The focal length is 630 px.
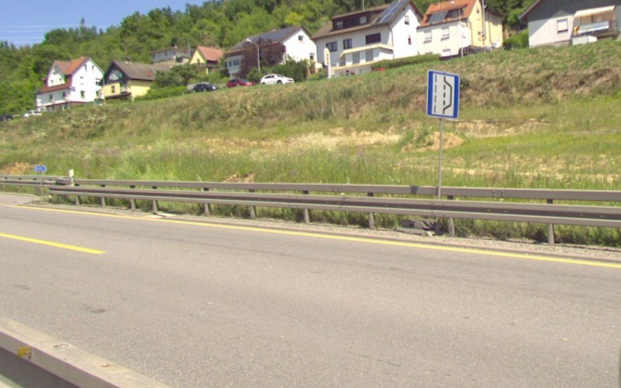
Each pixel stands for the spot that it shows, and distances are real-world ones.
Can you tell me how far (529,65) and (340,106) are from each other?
16.9 meters

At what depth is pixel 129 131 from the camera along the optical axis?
72399mm

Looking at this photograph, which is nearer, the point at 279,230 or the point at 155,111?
the point at 279,230

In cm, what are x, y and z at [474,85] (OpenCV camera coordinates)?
(1264, -814, 4750)

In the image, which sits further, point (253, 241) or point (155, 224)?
point (155, 224)

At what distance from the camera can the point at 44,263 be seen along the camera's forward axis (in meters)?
10.4

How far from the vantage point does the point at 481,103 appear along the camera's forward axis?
45957 millimetres

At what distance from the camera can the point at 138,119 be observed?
75.1 meters

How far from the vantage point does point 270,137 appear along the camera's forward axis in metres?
53.2

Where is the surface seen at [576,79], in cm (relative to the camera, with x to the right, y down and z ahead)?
(1827, -756, 4129)

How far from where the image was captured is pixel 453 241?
10.7 m

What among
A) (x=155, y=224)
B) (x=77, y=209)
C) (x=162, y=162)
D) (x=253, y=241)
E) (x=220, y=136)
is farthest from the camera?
(x=220, y=136)

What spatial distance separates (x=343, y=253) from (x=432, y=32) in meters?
66.6

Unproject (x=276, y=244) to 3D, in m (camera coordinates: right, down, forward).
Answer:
(-0.59, 0.87, 11.66)

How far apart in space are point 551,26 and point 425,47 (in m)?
15.1

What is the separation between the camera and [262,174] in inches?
1014

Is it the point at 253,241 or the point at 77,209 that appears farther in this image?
the point at 77,209

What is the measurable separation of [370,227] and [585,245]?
4.72 meters

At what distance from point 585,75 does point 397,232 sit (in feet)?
114

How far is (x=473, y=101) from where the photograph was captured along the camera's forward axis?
46802mm

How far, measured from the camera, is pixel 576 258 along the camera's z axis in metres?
8.70

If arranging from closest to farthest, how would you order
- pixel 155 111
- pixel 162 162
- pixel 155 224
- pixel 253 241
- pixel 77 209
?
pixel 253 241, pixel 155 224, pixel 77 209, pixel 162 162, pixel 155 111

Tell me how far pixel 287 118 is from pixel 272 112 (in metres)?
2.27
